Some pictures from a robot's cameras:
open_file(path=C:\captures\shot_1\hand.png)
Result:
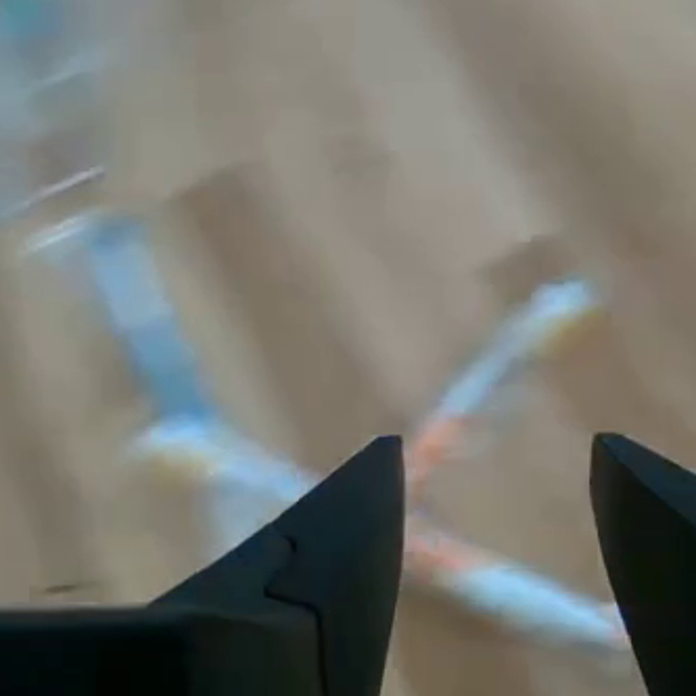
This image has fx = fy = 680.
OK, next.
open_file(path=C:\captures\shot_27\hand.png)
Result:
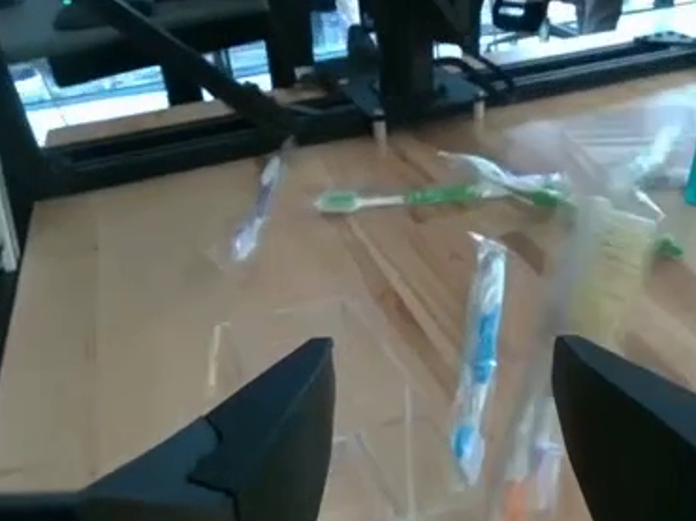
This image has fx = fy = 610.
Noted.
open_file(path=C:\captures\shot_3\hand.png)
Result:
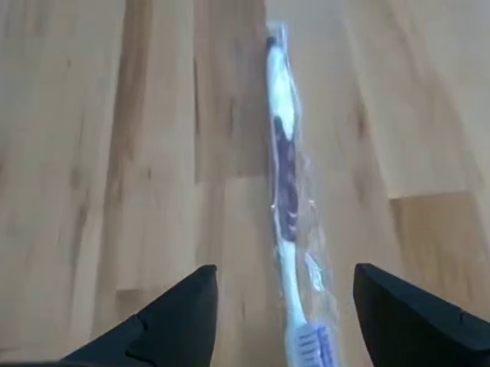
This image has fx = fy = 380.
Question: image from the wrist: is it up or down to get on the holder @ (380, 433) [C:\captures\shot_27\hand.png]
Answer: down

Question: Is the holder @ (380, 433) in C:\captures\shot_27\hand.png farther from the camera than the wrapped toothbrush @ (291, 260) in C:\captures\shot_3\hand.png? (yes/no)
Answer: yes

